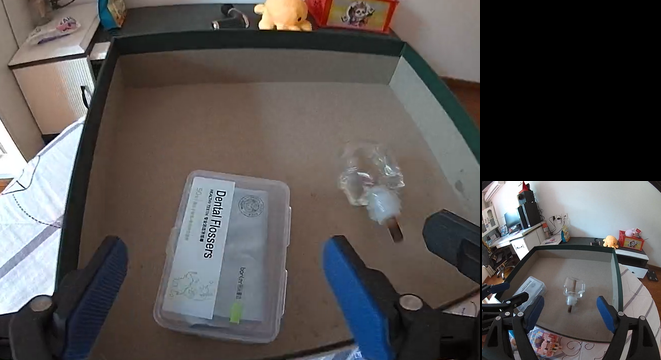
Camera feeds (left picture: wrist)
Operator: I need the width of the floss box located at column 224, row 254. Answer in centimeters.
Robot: 6.0 cm
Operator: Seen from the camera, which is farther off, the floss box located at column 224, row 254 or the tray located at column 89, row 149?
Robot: the tray
